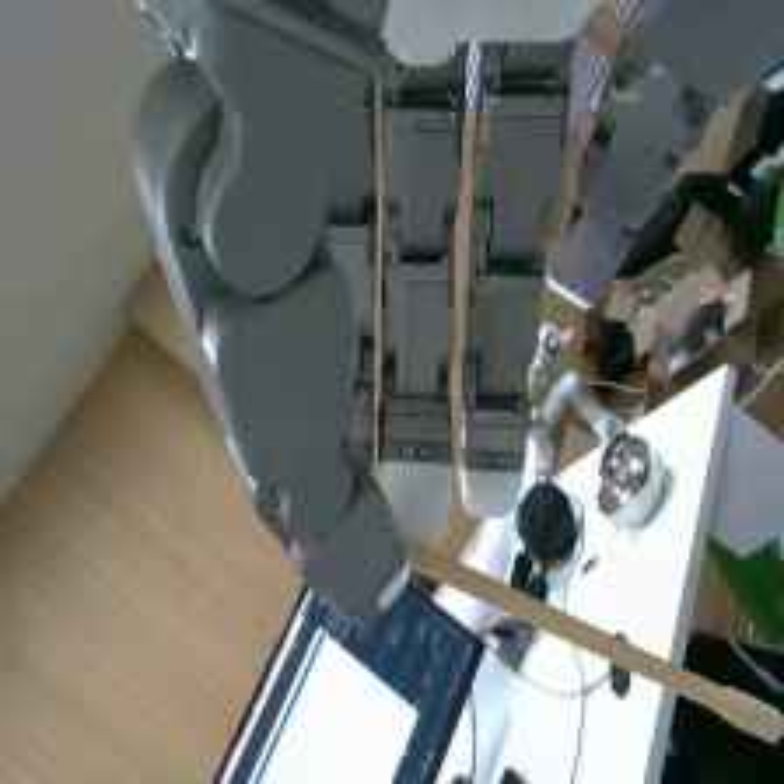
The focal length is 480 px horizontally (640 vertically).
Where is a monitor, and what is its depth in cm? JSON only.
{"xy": [341, 701], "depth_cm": 83.4}
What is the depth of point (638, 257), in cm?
230.9
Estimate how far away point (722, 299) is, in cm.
186.6
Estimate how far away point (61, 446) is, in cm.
241.2
